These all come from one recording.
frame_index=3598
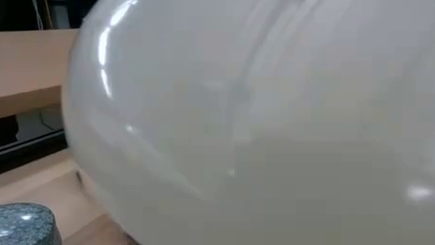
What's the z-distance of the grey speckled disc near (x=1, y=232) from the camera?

Around 18.0 centimetres.

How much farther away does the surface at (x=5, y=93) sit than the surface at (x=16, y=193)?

Around 13.9 centimetres.

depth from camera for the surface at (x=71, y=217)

Around 26.0 centimetres.

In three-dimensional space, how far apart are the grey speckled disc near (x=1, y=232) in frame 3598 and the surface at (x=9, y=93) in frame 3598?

Around 30.4 centimetres.

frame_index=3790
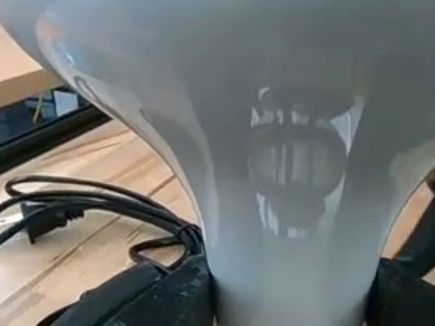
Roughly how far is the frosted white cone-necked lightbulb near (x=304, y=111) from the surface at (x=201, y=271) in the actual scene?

Around 4.5 centimetres.

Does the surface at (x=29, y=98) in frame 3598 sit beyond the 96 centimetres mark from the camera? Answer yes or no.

No.

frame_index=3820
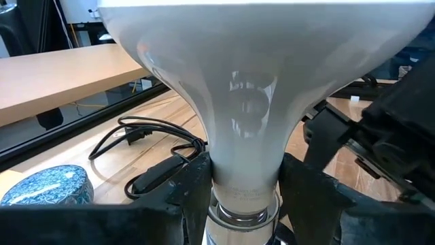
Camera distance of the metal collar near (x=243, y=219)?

Around 10.9 centimetres.

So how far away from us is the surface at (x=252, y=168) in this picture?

Around 9.1 centimetres.

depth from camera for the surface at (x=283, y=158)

Around 9.6 centimetres.

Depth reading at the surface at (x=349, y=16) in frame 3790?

Around 5.4 centimetres.

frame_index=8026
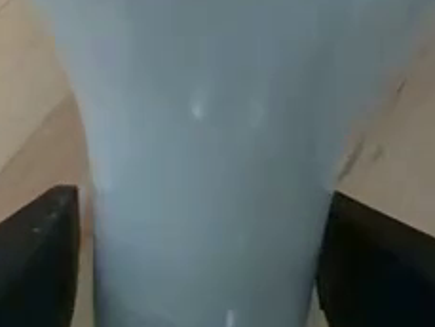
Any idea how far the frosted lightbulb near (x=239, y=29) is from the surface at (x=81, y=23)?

Around 2.3 centimetres.

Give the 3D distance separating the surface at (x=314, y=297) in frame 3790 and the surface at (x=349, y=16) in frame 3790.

Around 5.3 centimetres.

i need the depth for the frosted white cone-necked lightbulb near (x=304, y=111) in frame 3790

Around 6.3 centimetres.

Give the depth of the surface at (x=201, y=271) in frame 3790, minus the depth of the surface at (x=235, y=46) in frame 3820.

3.8 centimetres.

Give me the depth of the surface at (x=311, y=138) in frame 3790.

Around 6.6 centimetres.

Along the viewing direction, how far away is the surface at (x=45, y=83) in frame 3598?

Around 49.1 centimetres.

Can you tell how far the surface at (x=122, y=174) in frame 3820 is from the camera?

Around 25.2 centimetres.

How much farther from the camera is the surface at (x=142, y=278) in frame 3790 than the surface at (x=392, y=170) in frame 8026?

10.9 centimetres.

